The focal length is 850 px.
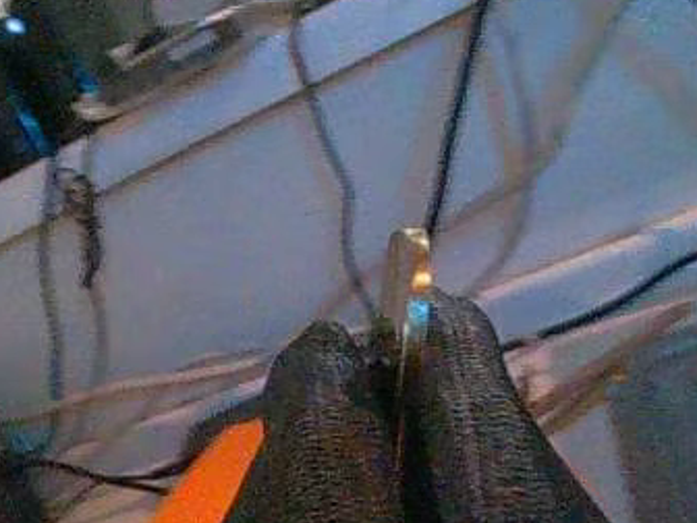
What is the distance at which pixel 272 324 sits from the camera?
0.546 metres

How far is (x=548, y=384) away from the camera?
1.535ft

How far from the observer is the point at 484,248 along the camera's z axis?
515mm

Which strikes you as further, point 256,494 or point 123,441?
point 123,441

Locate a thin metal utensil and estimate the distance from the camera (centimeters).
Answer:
[409, 270], 8.9 centimeters

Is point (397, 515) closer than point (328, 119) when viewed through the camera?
Yes

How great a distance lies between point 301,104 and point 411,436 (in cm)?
44.2

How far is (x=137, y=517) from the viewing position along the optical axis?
0.539m

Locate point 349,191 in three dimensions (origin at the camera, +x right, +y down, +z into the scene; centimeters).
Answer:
(0.0, -4.2, 51.5)

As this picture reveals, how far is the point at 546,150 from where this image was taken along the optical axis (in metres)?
0.488

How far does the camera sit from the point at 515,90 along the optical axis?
1.575 ft

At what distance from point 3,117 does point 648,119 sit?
0.425 meters

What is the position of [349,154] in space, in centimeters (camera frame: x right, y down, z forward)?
(0.0, -6.4, 51.1)

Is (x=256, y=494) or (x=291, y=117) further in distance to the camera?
(x=291, y=117)

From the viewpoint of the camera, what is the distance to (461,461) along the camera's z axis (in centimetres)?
6.7

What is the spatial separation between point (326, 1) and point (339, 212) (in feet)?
0.409

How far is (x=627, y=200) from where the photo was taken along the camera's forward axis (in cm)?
49.6

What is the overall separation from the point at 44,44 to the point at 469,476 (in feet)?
1.817
